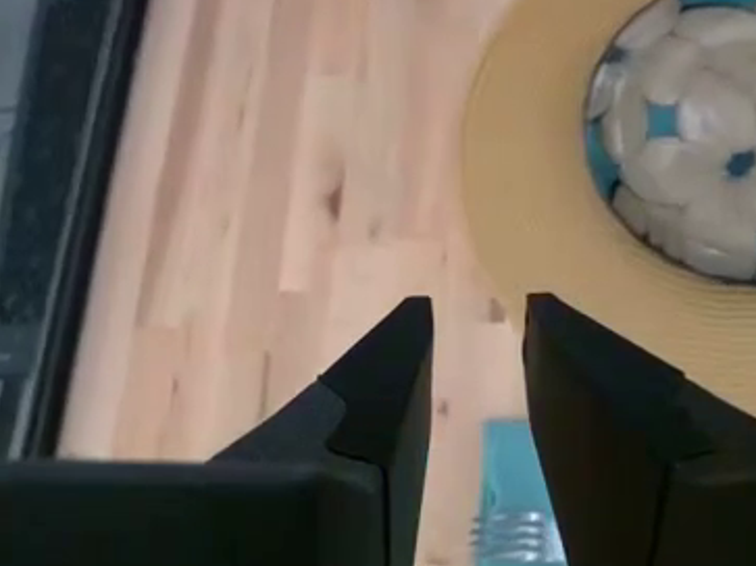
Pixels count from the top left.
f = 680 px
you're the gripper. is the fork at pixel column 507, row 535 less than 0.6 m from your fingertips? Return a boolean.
true
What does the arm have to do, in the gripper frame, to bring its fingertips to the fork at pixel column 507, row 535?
0.043 m to the right / 0.266 m down / 0.219 m forward
